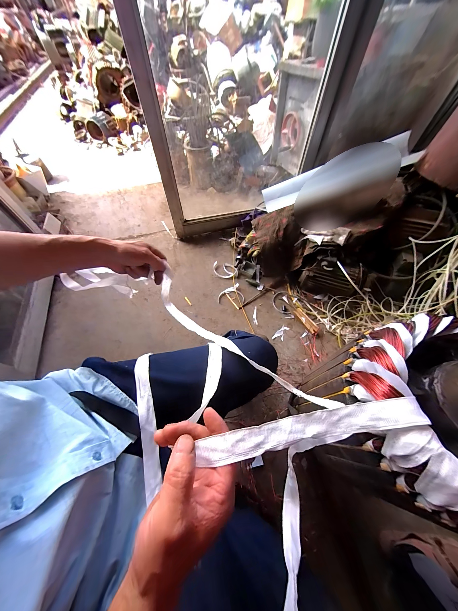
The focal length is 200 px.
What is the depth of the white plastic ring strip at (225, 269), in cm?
110.8
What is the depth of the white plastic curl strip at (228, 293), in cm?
101.6
